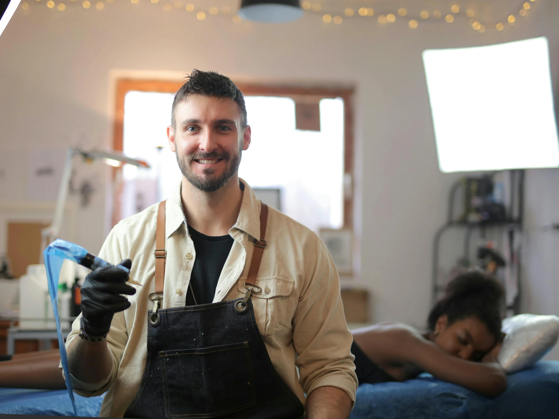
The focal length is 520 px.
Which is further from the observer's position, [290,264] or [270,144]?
[270,144]

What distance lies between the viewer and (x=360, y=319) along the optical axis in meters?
4.15

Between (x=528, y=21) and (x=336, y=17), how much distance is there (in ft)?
4.73

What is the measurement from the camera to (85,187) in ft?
13.3

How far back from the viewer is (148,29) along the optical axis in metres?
4.08

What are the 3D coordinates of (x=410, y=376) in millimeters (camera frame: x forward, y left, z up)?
(2298, -573, -733)

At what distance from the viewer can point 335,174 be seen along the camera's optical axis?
4357 millimetres

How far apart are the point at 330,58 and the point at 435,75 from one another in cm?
85

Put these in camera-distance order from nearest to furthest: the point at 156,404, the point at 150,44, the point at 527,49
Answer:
1. the point at 156,404
2. the point at 527,49
3. the point at 150,44

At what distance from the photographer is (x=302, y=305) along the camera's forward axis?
4.80 ft

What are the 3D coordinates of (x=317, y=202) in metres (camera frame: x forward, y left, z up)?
(4.32, -0.31, 0.05)

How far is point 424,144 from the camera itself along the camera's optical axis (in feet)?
14.0

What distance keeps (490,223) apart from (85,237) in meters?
3.12

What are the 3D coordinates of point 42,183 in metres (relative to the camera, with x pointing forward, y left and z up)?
(4.02, 1.82, 0.20)

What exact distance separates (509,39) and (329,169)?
1747 mm

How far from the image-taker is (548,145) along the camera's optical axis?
3.41 m

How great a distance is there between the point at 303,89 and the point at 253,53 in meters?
0.50

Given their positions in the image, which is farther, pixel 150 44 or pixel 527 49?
pixel 150 44

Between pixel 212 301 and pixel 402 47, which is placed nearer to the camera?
pixel 212 301

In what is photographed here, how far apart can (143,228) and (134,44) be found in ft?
9.84

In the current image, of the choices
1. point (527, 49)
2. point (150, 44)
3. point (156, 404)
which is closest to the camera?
point (156, 404)

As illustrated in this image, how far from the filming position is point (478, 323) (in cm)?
236

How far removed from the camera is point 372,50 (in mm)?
4271
